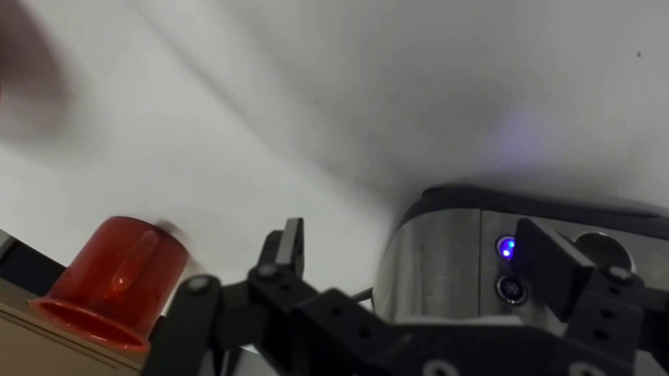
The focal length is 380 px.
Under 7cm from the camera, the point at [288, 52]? nope
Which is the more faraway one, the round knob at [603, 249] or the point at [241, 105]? the point at [241, 105]
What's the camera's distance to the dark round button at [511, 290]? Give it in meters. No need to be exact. around 0.15m
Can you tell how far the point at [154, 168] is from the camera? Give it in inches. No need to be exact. around 10in
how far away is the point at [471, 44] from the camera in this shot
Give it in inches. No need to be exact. around 6in
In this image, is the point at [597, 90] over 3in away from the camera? yep
